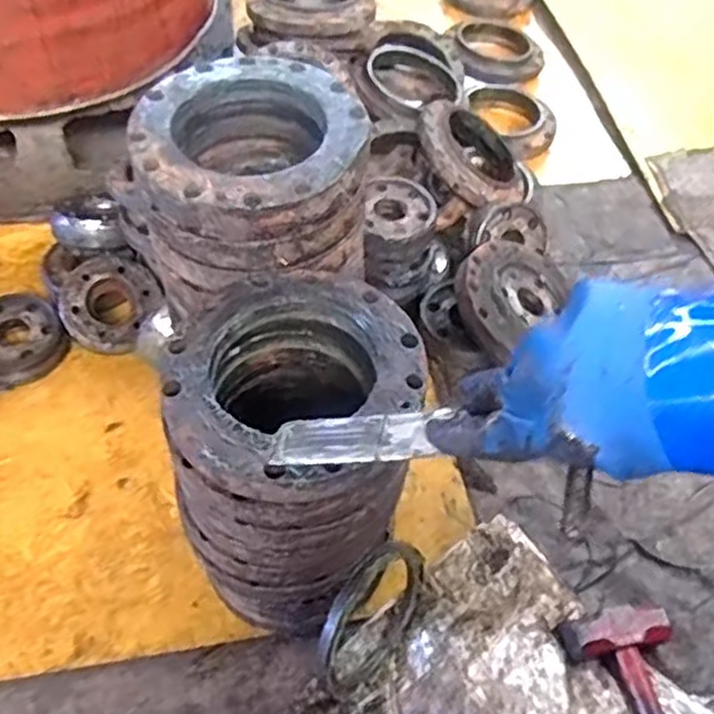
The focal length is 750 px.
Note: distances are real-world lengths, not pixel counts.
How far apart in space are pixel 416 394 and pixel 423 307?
45.8cm

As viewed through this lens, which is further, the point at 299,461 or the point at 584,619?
the point at 584,619

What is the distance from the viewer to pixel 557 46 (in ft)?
4.996

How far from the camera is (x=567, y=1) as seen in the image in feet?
5.234

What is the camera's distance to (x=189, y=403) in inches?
21.53

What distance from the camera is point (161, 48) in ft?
3.240

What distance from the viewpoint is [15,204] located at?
1.091 m

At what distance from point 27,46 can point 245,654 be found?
733mm

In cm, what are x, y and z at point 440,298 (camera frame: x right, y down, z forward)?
(11.3, -7.9, 101.1)

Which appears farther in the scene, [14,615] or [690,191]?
[690,191]

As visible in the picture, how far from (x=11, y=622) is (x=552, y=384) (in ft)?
2.187

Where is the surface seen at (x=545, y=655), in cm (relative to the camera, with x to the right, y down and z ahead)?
(19.2, 30.3, 75.8)

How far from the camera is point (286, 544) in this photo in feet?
1.925

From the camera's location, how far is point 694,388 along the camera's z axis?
320mm

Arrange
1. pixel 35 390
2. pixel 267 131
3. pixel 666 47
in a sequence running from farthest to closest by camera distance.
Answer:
pixel 666 47
pixel 35 390
pixel 267 131

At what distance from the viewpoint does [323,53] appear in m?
1.111

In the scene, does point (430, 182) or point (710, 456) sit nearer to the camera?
point (710, 456)

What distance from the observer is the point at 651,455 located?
13.21 inches

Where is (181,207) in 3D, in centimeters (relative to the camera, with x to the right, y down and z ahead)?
(-13.8, -11.8, 58.8)

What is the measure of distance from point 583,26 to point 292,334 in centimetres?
125.5

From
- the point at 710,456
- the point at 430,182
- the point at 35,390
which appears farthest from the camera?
the point at 430,182

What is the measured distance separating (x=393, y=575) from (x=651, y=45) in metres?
1.261

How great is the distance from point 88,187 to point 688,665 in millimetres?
994
